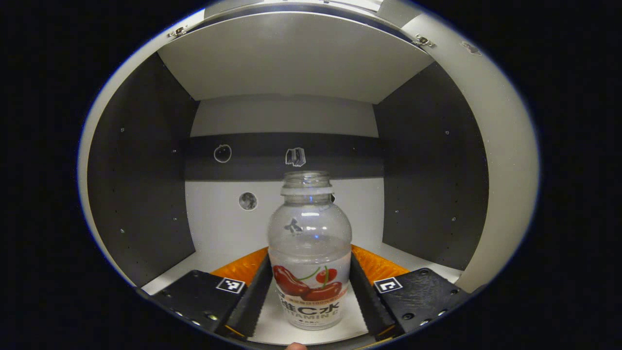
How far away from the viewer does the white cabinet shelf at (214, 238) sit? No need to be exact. about 27 centimetres
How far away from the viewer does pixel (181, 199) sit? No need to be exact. about 24 centimetres
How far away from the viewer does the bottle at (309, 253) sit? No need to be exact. about 9 centimetres
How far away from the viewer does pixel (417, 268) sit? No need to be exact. about 19 centimetres
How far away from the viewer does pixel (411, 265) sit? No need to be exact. about 21 centimetres
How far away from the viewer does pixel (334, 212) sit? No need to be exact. about 11 centimetres
